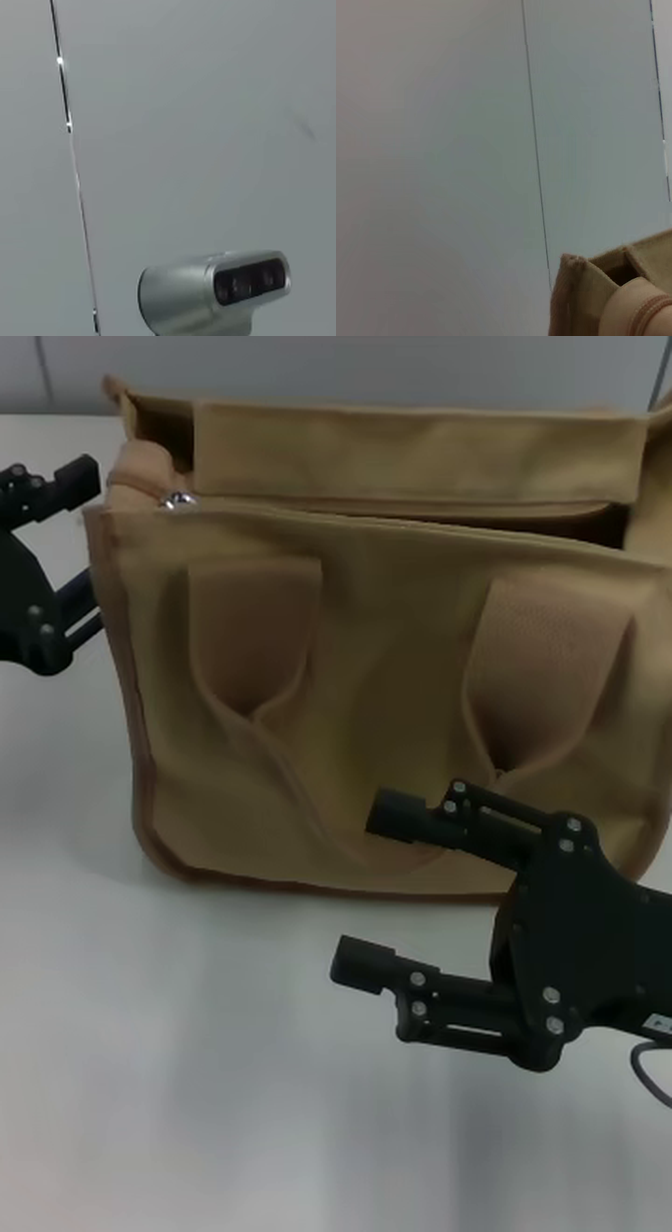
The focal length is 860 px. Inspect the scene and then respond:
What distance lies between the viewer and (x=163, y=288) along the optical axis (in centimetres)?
48.4

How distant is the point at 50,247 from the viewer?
78.1cm

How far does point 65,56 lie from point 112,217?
0.164 m

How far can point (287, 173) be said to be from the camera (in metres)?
0.844

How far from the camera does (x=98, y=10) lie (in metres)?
0.846

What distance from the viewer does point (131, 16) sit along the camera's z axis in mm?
852

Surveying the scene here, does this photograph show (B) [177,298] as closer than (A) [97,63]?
Yes

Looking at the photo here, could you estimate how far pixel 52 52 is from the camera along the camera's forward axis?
2.708 ft

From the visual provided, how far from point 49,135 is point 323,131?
274mm

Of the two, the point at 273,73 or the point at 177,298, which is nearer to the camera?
the point at 177,298

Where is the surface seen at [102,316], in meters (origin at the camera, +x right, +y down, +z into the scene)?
(-0.059, 0.136, 0.776)

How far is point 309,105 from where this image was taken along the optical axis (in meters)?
0.865

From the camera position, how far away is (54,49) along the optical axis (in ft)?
2.716

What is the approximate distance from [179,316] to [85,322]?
1.014 ft

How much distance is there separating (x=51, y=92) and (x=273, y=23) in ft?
0.781

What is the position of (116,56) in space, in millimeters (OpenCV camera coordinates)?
(-50, -109, 839)

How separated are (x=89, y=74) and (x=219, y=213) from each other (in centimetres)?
18.3

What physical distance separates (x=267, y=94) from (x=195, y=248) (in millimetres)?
175

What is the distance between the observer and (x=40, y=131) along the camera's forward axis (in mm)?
805

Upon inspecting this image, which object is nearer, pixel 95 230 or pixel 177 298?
pixel 177 298

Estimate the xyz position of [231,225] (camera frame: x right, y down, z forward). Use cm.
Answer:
(6.1, 5.6, 82.0)
